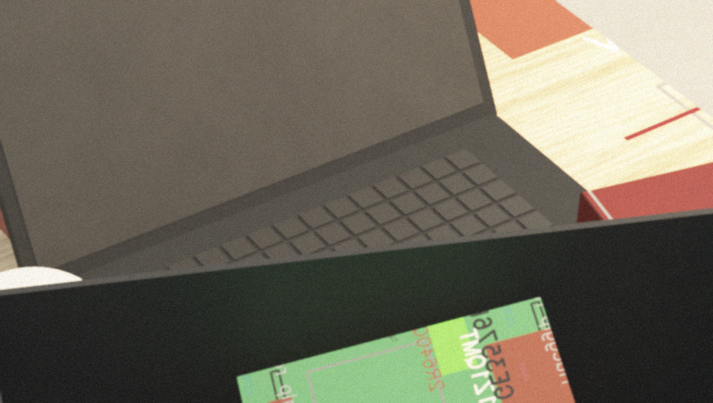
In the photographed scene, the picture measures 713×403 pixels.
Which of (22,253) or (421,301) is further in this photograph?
(22,253)

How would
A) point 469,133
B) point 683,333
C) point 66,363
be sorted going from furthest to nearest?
point 469,133 > point 683,333 > point 66,363

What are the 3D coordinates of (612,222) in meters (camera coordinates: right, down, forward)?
(0.124, 0.010, 1.137)

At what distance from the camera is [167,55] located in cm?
142.9

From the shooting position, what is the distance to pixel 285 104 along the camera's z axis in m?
1.47

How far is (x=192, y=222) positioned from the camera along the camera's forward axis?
4.749 ft

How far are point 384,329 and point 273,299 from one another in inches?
2.46

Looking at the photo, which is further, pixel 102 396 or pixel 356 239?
pixel 356 239

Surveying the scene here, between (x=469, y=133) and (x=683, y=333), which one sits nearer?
(x=683, y=333)

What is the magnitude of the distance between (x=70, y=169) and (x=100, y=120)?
0.115 feet

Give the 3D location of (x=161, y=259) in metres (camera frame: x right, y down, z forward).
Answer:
(-0.119, 0.035, 1.425)

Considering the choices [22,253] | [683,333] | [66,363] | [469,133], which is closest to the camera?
[66,363]

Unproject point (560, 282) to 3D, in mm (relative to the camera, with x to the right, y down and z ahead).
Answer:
(100, 40, 1152)

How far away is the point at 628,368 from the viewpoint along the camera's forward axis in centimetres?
120.0

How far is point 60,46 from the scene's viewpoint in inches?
54.83

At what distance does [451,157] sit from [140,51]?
224mm

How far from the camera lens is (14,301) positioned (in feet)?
3.55

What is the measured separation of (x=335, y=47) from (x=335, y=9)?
0.02m

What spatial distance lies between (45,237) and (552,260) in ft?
1.25

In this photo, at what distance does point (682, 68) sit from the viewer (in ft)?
9.86

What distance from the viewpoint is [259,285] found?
1109 mm

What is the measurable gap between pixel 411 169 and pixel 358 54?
0.08m

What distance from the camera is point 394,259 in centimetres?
111.8
